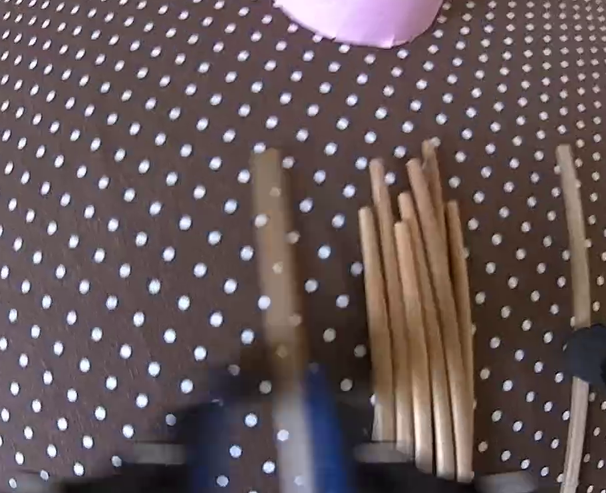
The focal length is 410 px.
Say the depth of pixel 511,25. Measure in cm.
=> It's roughly 15 cm from the lens.
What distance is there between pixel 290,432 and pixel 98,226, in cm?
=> It's about 9 cm.
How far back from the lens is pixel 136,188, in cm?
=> Pixel 136,188 sits about 12 cm away.
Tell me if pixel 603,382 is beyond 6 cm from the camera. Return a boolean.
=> True
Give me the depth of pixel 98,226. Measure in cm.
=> Estimated at 12 cm.
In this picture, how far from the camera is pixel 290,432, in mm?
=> I'd estimate 109 mm.
